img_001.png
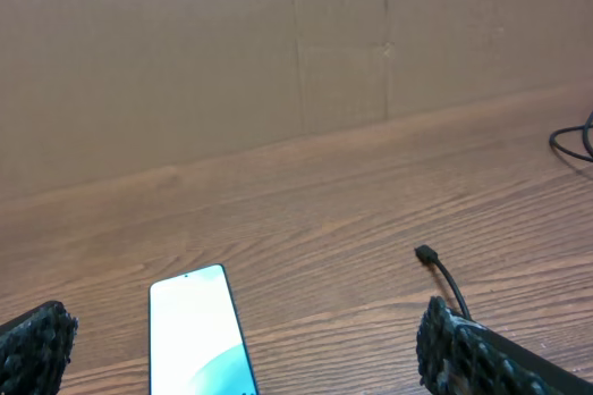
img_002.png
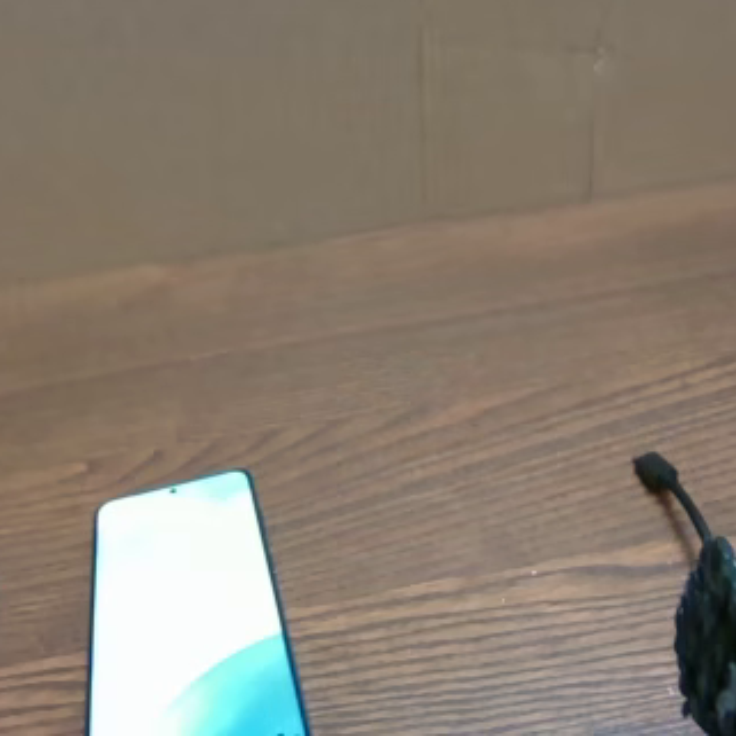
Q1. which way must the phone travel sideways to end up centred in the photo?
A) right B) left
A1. A

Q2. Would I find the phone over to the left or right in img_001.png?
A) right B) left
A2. B

